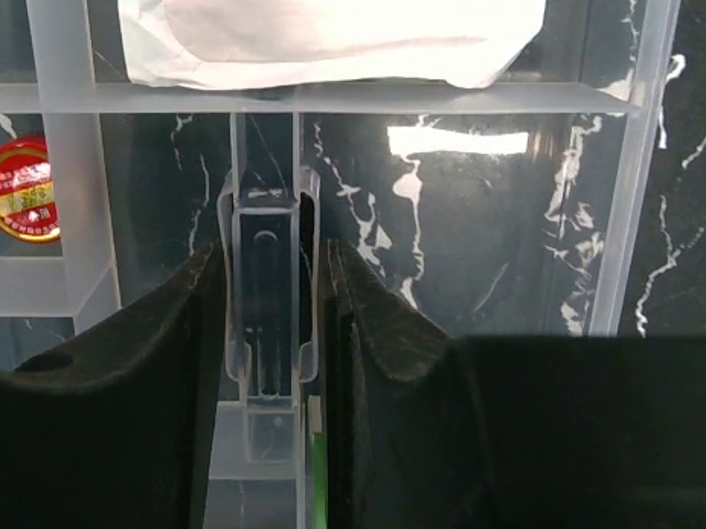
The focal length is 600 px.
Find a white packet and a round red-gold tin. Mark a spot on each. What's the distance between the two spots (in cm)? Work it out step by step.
White packet: pixel (223, 12), depth ≈ 11.8 cm
Round red-gold tin: pixel (17, 176), depth ≈ 13.7 cm
Gap across the image ≈ 5.9 cm
Depth gap = 13.7 − 11.8 = 1.9 cm
Total distance = √(gap across the image² + depth gap²) = √(5.9² + 1.9²) = 6.2 cm
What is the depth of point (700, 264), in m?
0.158
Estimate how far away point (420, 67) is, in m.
0.121
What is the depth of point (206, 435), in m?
0.104
